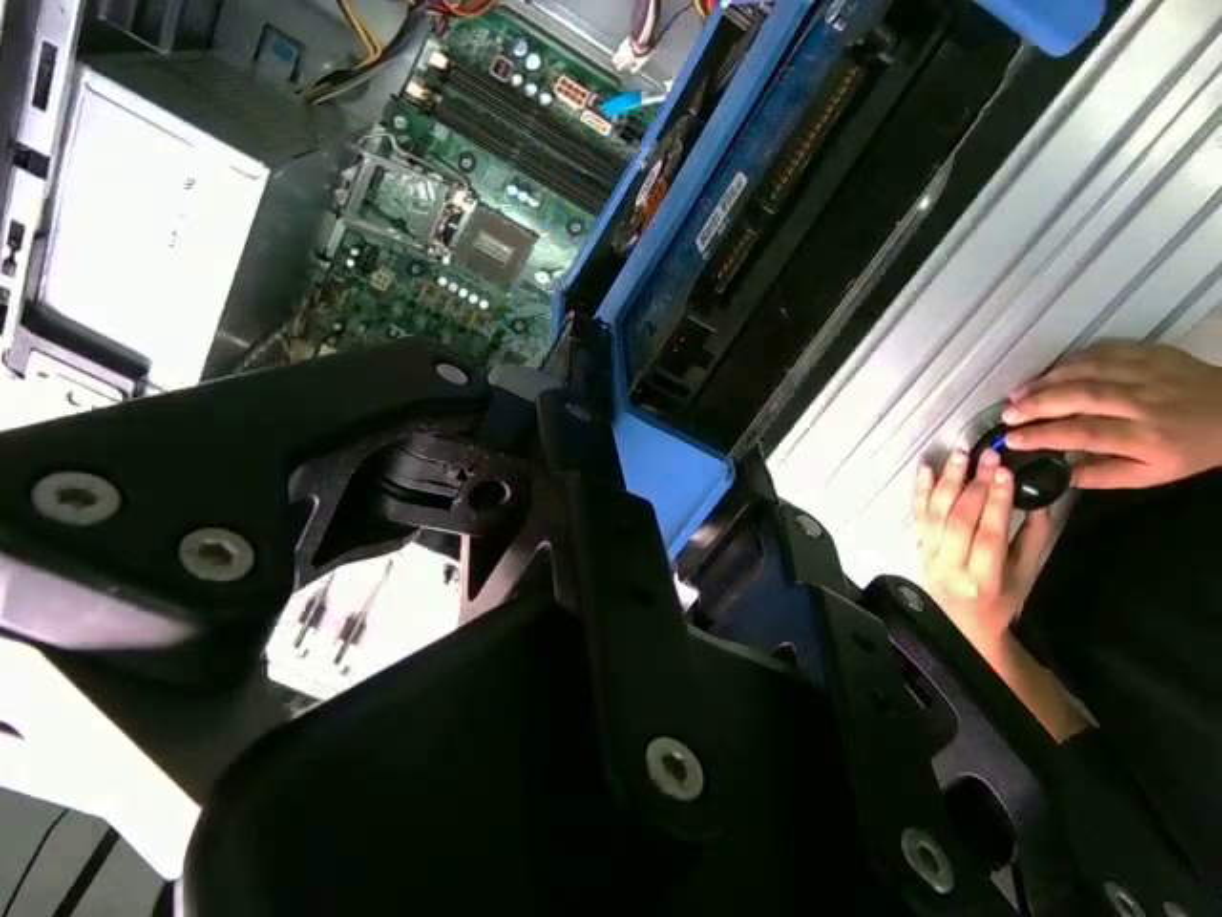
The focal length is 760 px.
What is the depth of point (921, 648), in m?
0.111
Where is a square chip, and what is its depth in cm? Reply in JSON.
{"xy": [493, 247], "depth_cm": 47.3}
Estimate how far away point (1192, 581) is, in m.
0.655
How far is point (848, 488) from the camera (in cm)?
57.6
